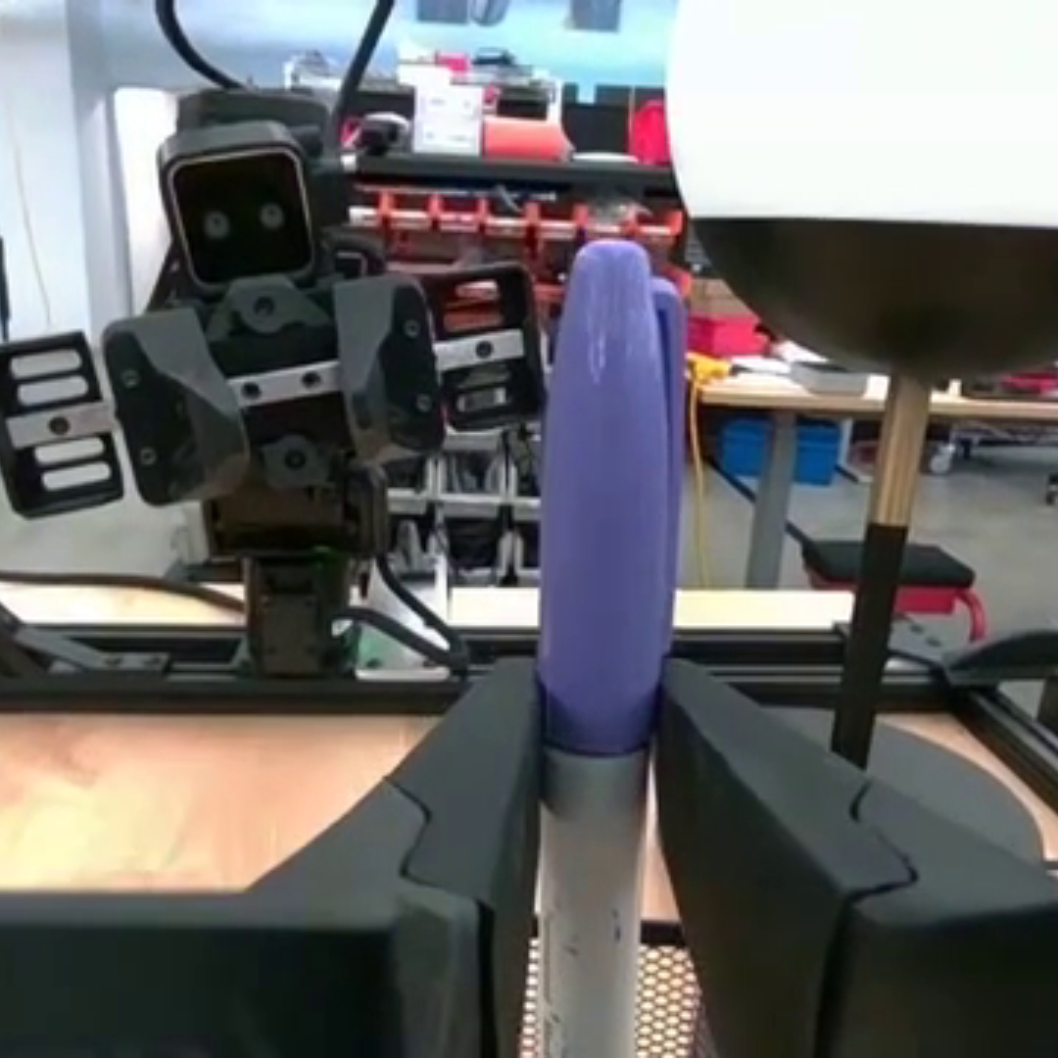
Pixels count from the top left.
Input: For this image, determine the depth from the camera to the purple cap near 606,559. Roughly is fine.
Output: It's about 0.09 m away.
